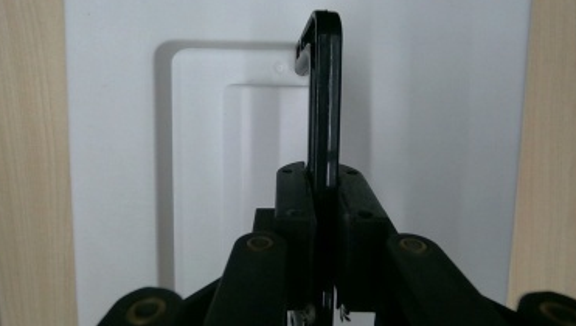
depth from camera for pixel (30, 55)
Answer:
Around 25.1 cm.
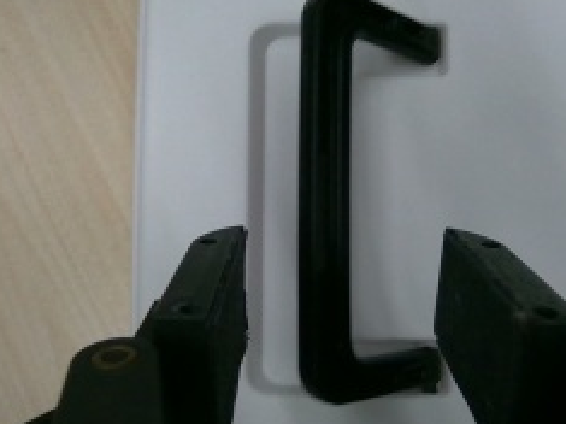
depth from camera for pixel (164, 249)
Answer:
Around 15.8 cm.
